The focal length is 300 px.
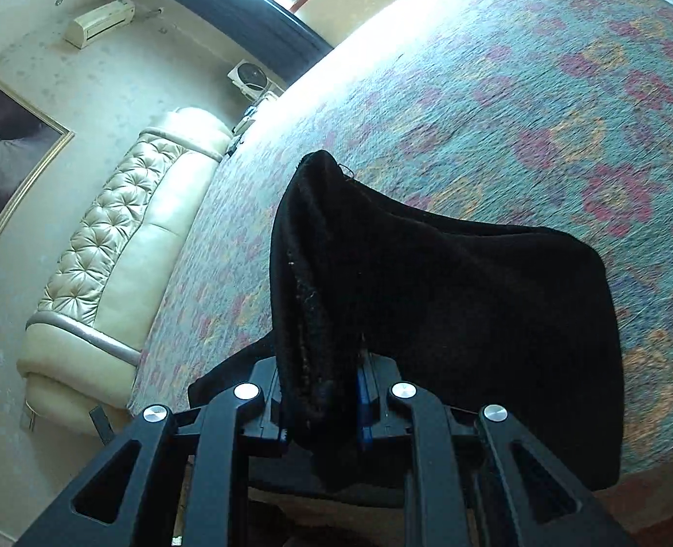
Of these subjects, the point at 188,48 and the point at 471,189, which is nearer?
the point at 471,189

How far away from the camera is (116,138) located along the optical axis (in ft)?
4.826

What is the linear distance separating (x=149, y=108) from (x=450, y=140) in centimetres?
231.4

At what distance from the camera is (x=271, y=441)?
0.063m

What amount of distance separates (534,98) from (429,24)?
61.1 centimetres

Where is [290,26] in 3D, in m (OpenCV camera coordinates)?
(-0.408, -2.319, 2.105)

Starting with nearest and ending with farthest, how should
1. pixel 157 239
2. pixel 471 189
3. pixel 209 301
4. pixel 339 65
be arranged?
1. pixel 471 189
2. pixel 209 301
3. pixel 339 65
4. pixel 157 239

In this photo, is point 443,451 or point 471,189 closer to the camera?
point 443,451

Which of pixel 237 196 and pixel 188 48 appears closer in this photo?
pixel 237 196

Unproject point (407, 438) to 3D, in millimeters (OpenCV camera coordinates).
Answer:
(17, 40, 63)

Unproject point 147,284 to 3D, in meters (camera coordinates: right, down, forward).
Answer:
(-0.862, 0.062, 1.183)

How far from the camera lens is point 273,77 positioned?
2544 millimetres

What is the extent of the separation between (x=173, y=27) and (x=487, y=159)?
3.489 m

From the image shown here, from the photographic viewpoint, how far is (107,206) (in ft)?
3.948

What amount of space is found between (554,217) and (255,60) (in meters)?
3.203

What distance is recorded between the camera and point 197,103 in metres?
2.031

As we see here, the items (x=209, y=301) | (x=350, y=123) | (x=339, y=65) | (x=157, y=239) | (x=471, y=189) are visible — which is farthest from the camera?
(x=157, y=239)

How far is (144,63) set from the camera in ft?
5.623

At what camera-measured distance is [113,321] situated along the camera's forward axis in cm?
102.6

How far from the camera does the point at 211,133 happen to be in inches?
68.27

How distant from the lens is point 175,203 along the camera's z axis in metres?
1.421

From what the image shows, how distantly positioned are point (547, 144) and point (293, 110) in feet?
3.491

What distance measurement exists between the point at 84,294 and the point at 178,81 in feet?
6.610
